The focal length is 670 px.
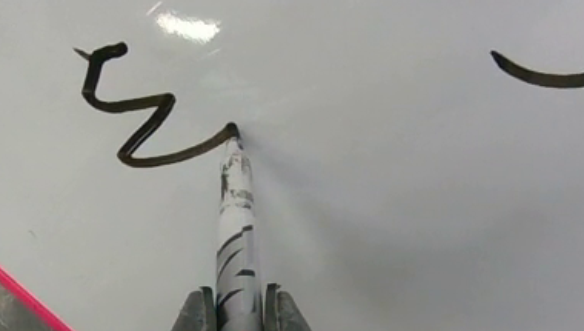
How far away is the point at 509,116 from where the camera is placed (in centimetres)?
16.3

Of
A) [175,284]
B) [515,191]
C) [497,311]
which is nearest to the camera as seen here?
[515,191]

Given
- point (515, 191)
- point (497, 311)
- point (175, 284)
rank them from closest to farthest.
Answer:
point (515, 191) < point (497, 311) < point (175, 284)

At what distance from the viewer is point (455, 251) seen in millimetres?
187

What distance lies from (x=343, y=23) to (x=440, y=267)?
0.246ft

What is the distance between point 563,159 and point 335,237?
6.4cm

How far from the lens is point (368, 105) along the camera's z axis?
0.171 metres

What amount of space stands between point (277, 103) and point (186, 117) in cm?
2.7

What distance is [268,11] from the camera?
0.540ft

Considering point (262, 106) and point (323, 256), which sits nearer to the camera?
point (262, 106)

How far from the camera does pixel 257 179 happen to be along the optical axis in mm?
191

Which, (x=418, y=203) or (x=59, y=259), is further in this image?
(x=59, y=259)

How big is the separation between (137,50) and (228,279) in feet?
0.246

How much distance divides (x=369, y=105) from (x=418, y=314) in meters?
0.071

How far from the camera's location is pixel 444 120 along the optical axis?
0.168m

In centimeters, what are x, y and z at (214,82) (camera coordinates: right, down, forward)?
(-2.1, -2.2, 17.8)

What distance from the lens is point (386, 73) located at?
0.165 metres

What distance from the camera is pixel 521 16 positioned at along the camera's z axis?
15.1 centimetres

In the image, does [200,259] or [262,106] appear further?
[200,259]

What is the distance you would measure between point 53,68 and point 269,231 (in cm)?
7.8

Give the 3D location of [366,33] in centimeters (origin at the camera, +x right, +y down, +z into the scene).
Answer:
(1.7, -3.1, 16.1)

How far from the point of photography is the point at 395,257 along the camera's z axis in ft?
0.633

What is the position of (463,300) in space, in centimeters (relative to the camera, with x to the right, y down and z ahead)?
(5.0, 4.0, 19.5)
